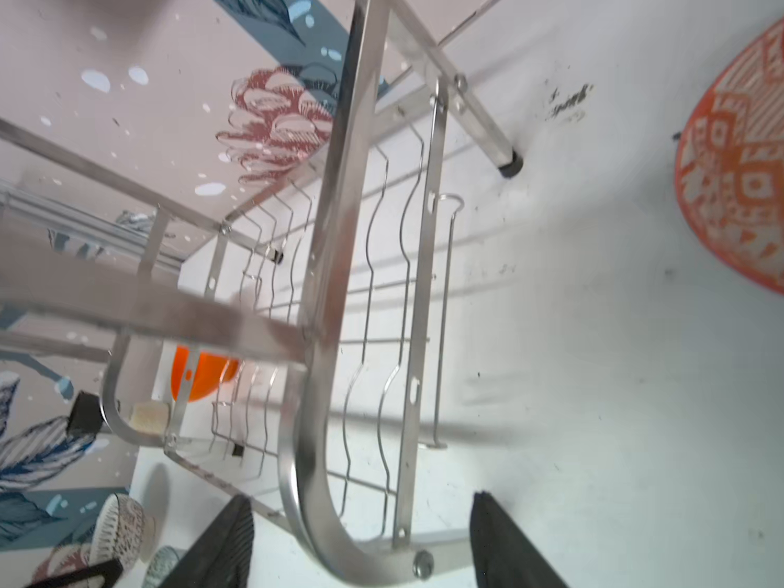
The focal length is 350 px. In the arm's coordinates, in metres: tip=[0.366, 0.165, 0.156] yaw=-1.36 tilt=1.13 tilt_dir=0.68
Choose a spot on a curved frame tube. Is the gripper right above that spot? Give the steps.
Curved frame tube: at (328, 533)
Spot straight below the gripper: (543, 504)
Gap right in the picture ≈ -0.023 m
Gap up in the picture ≈ -0.006 m
Picture right, in the arm's axes = (cos(yaw), sin(yaw)) = (cos(-1.36), sin(-1.36)) = (0.209, -0.978)
Picture up, in the arm's axes = (-sin(yaw), cos(yaw)) = (0.978, 0.209)
Move = gap right × picture right + gap up × picture up = -0.023 × (0.209, -0.978) + (-0.006) × (0.978, 0.209) = (-0.011, 0.021) m
New position = tip + move = (0.366, 0.165) + (-0.011, 0.021) = (0.355, 0.186) m
Distance to move = √((-0.011)² + 0.021²) = 0.024 m
Lined up (within 0.02 m)? 0.024 ≥ 0.02, so no
